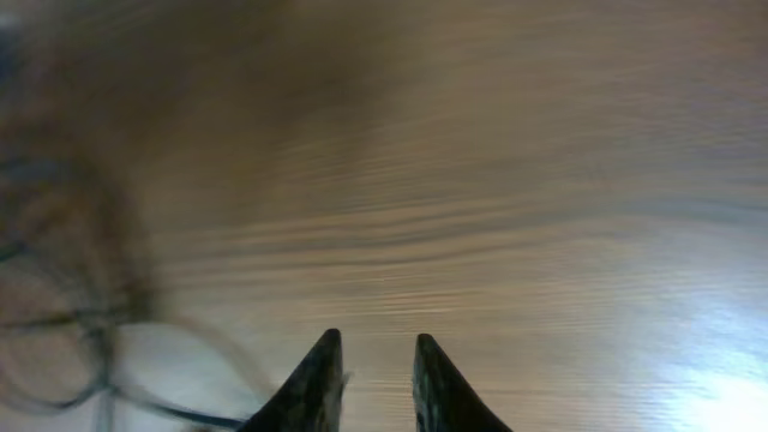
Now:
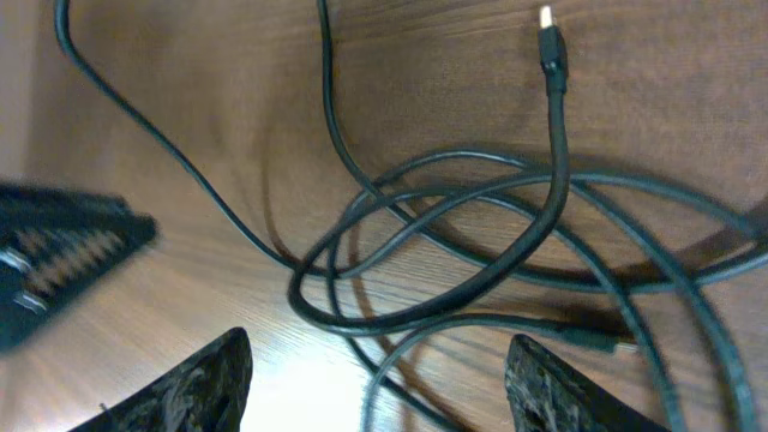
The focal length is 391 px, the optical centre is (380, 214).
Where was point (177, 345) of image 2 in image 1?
out of view
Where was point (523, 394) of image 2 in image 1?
on the gripper
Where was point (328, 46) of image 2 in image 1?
out of view
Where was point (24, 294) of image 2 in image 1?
out of view
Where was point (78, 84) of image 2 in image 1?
out of view
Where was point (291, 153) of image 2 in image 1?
out of view
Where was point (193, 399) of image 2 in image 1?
on the gripper
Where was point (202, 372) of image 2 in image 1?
on the gripper
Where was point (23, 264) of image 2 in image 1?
out of view
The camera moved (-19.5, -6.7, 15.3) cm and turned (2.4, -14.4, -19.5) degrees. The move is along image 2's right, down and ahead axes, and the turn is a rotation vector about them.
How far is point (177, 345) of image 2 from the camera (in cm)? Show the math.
Match in image 1: out of view, so can't triangulate
Depth by eye ≈ 34.0 cm
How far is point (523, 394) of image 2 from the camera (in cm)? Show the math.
Match in image 1: it moves with the camera, so can't triangulate
Depth by eye ≈ 8.5 cm
